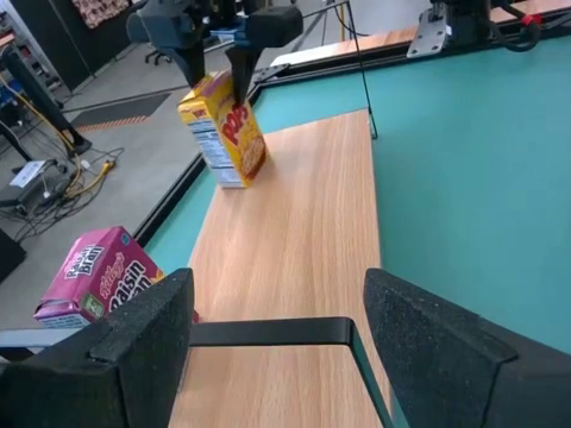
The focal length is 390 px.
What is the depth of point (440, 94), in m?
0.526
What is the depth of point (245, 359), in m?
0.295
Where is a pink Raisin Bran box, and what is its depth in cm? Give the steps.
Location: (107, 271)
Edges: (35, 312), (138, 246)
Size in the image = √((138 − 35)² + (312 − 246)²) = 122 px
True size ≈ 8.0 cm
Depth = focal length × true size / size in the image = 390 × 8.0 / 122 = 25.6 cm
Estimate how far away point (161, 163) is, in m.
2.767
